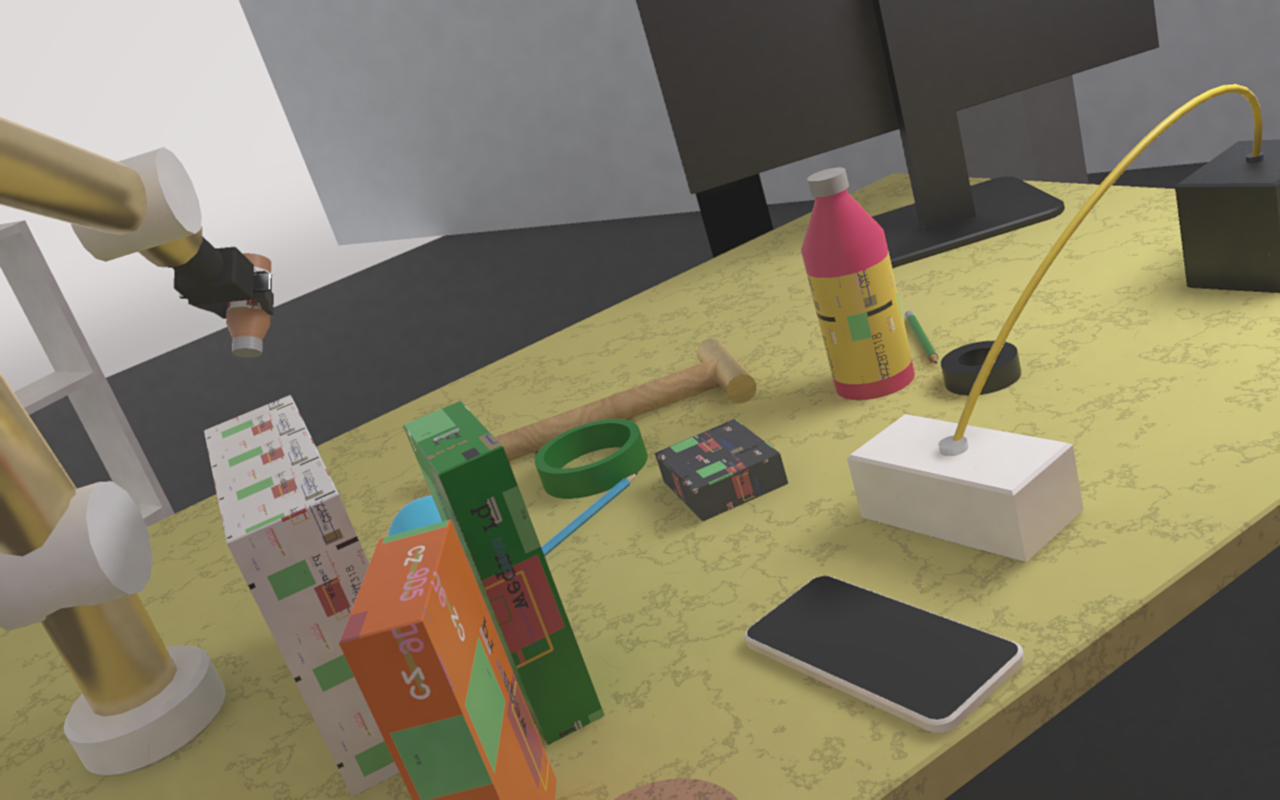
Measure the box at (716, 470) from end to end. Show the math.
Real size ≈ 8.1 cm
Edge pixels: (672, 489), (772, 447)
Size in pixels = √((772 - 672)² + (489 - 447)²) = 108 px
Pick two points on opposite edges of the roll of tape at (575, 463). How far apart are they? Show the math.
Real size ≈ 8.9 cm
Edge pixels: (539, 476), (643, 441)
Size in pixels = √((643 - 539)² + (476 - 441)²) = 110 px
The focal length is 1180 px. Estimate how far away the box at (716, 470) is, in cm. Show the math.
Depth = focal length × real size / size in pixels = 1180 × 8.1 / 108 = 88.5 cm
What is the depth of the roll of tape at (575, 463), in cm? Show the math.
Depth = focal length × real size / size in pixels = 1180 × 8.9 / 110 = 95.5 cm
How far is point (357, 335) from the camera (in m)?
4.246
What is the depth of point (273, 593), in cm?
63.5
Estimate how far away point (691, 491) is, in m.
0.852
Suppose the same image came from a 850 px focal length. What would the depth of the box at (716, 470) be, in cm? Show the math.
Depth = focal length × real size / size in pixels = 850 × 8.1 / 108 = 63.8 cm
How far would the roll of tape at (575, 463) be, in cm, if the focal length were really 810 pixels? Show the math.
Depth = focal length × real size / size in pixels = 810 × 8.9 / 110 = 65.5 cm
